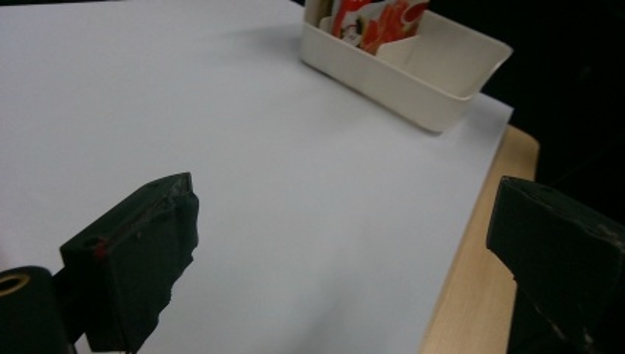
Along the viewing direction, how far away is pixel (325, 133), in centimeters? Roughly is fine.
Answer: 32 cm
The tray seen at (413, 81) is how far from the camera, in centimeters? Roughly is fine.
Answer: 34 cm
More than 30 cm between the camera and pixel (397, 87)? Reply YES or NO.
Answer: YES
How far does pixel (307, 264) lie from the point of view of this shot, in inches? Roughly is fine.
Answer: 8 in
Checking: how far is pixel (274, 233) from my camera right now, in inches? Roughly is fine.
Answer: 8 in
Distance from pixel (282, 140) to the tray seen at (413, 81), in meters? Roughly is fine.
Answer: 0.16 m
